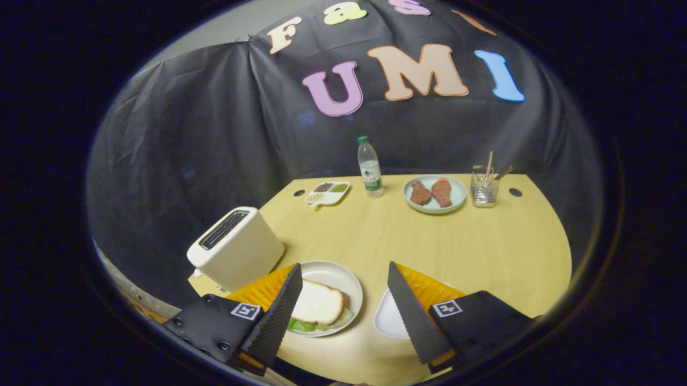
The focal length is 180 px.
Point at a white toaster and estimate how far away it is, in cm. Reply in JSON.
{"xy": [235, 247], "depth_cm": 30.5}
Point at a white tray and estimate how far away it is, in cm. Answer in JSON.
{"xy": [388, 318], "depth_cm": 23.9}
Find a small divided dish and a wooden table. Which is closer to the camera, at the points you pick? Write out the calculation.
Small divided dish: at (327, 193), depth ≈ 66.9 cm
Wooden table: at (483, 252), depth ≈ 30.2 cm
Comparison: 30.2 < 66.9
Closer to the camera: wooden table
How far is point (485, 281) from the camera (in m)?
0.237
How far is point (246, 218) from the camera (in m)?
0.345
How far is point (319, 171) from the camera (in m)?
0.929
